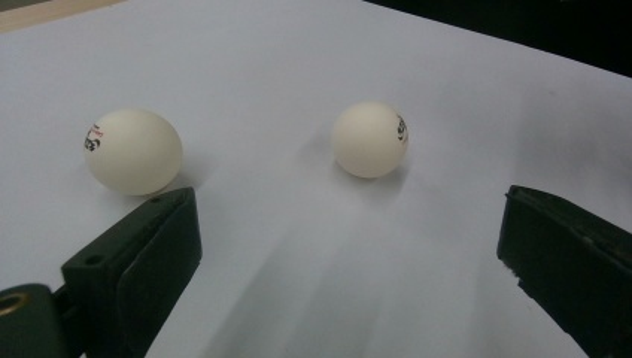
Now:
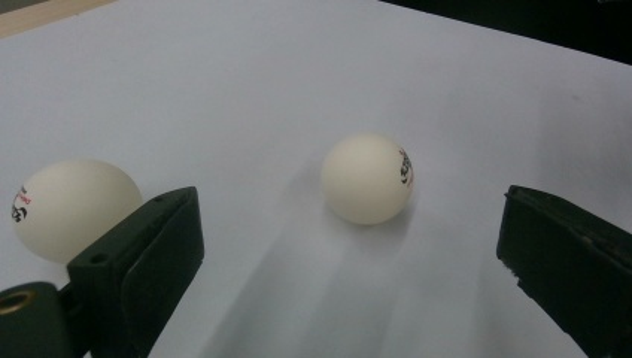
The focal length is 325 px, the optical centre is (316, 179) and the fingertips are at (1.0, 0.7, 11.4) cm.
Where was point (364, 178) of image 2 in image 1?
[367, 134]
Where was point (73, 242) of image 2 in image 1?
[133, 178]
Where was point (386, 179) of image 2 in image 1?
[386, 137]
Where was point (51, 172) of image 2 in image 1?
[117, 116]
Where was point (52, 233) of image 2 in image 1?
[118, 163]
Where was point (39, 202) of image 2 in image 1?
[109, 137]
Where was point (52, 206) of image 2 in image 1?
[119, 141]
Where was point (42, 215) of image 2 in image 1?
[111, 147]
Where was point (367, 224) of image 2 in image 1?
[368, 177]
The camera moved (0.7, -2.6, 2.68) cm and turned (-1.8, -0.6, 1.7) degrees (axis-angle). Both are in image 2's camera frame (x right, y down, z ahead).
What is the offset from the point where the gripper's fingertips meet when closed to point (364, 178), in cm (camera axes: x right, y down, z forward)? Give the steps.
Same point in image 1: (367, 134)
Lens distortion: small
With the camera's turn undone = (367, 134) rotated by (1.8, 0.6, -1.7) degrees = (369, 122)
Parallax in y = 122 - 178 = -56 px
Pixels from centre = 122 - 179 = -57 px
Depth = (focal length * move down - pixels from centre * move ahead) / parallax = (325 * (-2.6) - (-57) * 2.68) / (-56) = (-845 - (-152.76)) / (-56) = -692.24 / (-56) = 12.4 cm
Right of the camera = (x - centre x) * depth / focal length = (364 - 316) * 12.4 / 325 = 1.8 cm
Down from the camera = (y - centre y) * depth / focal length = (178 - 179) * 12.4 / 325 = 0.0 cm
Offset = (right, down, depth) - fingertips = (1.8, 0.0, 12.4) - (1.0, 0.7, 11.4) = (0.8, -0.7, 1.0) cm
Between the fingers? maybe
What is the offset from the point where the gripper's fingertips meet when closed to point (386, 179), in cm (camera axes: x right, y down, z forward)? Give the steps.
Same point in image 1: (386, 137)
Lens distortion: small
With the camera's turn undone = (386, 137) rotated by (1.8, 0.6, -1.7) degrees = (388, 124)
Parallax in y = 124 - 179 = -55 px
Pixels from centre = 124 - 179 = -55 px
Depth = (focal length * move down - pixels from centre * move ahead) / parallax = (325 * (-2.6) - (-55) * 2.68) / (-55) = (-845 - (-147.4)) / (-55) = -697.6 / (-55) = 12.7 cm
Right of the camera = (x - centre x) * depth / focal length = (386 - 316) * 12.7 / 325 = 2.7 cm
Down from the camera = (y - centre y) * depth / focal length = (179 - 179) * 12.7 / 325 = 0.0 cm
Offset = (right, down, depth) - fingertips = (2.7, 0.0, 12.7) - (1.0, 0.7, 11.4) = (1.7, -0.7, 1.3) cm
Between the fingers? no
